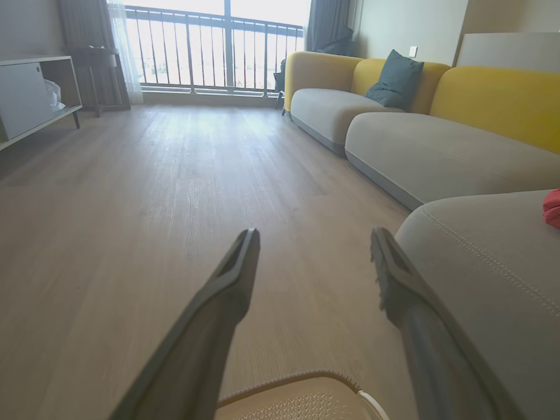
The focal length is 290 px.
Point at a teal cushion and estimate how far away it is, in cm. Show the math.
Pixel: (398, 82)
Opposite edges: (384, 106), (408, 57)
Span in pixels = sqrt((408 - 384)^2 + (106 - 57)^2) = 55 px
True span: about 33.3 cm
Distance = focal length * true span / span in pixels = 290 * 33.3 / 55 = 175.6 cm
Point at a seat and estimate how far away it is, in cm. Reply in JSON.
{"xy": [507, 280], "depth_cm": 43.3}
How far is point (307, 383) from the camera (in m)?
0.455
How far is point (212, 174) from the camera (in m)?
1.481
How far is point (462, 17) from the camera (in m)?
1.852
